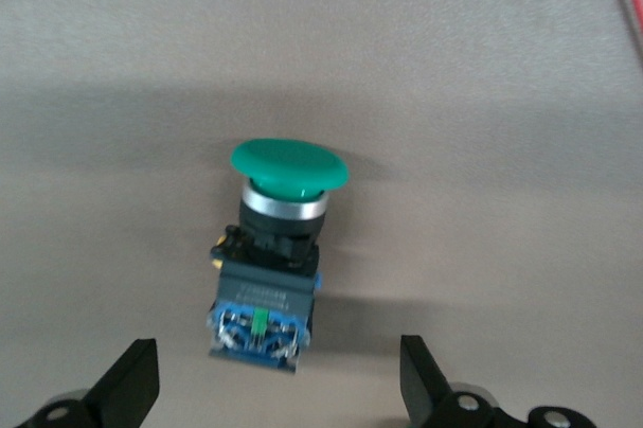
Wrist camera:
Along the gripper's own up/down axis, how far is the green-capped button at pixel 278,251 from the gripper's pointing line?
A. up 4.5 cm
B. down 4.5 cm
A
